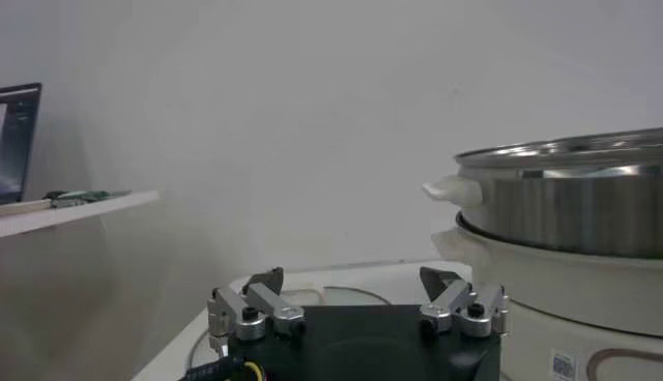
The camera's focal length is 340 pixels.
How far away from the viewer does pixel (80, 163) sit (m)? That's 0.737 meters.
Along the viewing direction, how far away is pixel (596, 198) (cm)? It's about 22.8 centimeters away.
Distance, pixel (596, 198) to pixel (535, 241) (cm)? Just about 5.5 centimeters.
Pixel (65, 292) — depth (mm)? About 791 millimeters.
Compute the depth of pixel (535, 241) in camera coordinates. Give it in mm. About 266 millimeters.
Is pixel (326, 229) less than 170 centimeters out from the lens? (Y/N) Y
